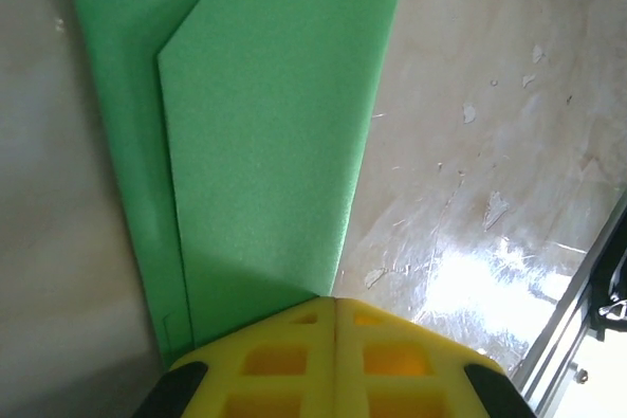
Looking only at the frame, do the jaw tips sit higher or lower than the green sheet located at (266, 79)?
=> lower
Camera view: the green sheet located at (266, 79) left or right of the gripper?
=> left
